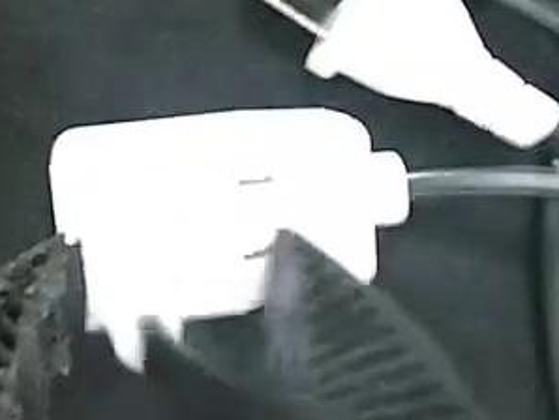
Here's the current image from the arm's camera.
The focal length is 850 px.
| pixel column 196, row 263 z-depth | 13 cm |
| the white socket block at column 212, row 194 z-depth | 13 cm |
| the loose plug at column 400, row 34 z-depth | 14 cm |
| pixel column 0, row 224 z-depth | 14 cm |
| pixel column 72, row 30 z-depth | 14 cm |
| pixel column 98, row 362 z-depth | 15 cm |
